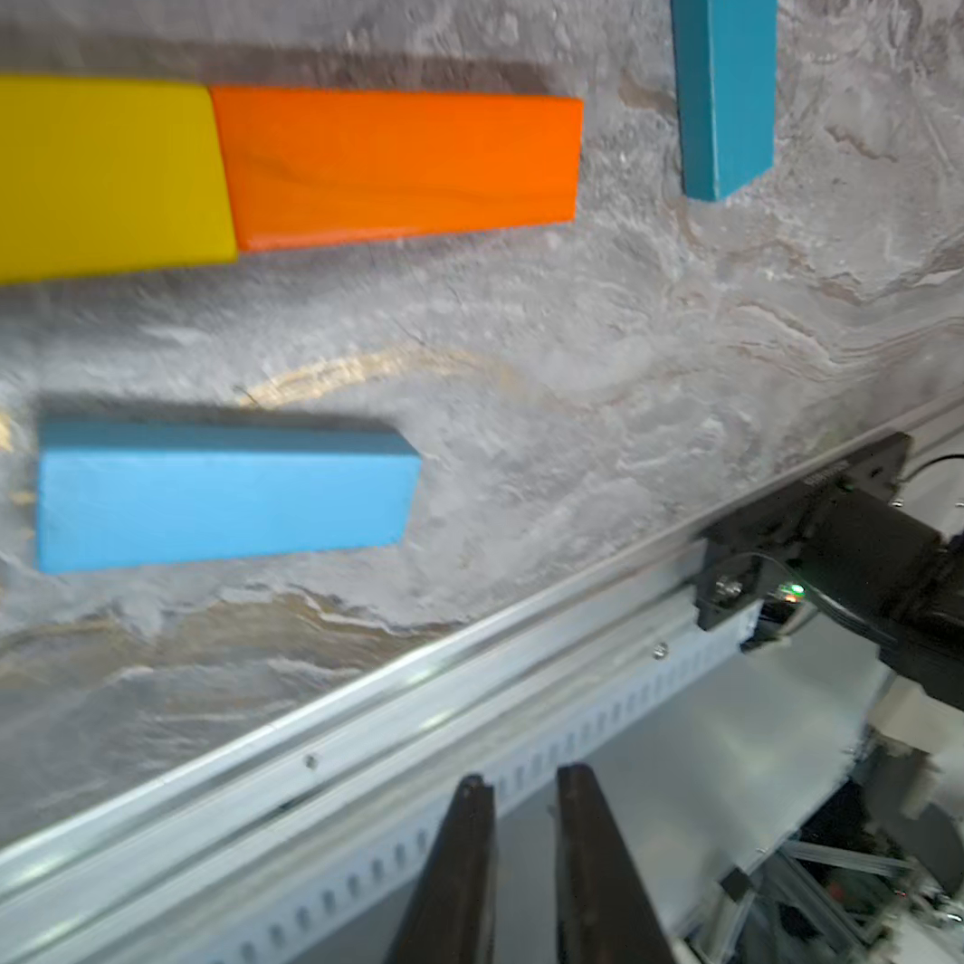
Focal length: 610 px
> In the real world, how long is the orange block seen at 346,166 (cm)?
8.5 cm
